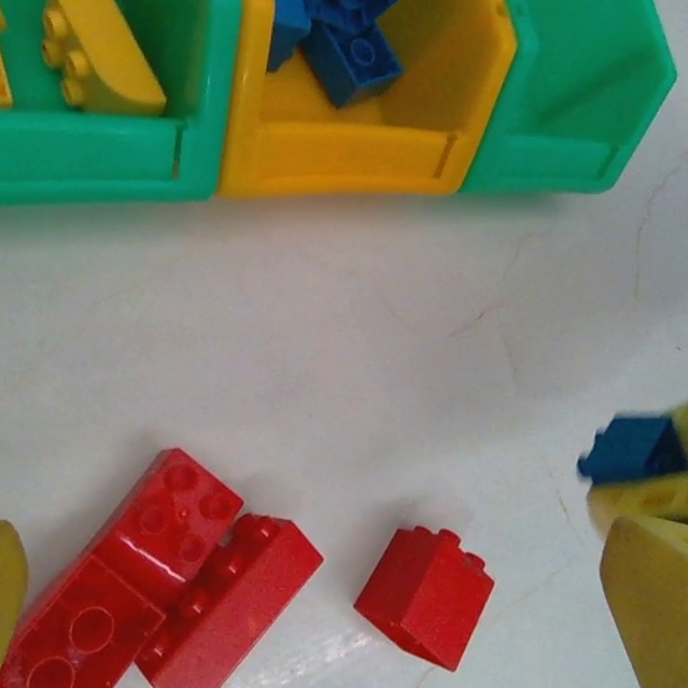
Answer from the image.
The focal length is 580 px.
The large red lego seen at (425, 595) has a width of 43 mm.
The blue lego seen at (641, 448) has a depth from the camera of 189 mm.
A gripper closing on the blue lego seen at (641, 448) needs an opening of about 34 mm.
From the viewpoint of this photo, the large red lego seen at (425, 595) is 215 mm away.
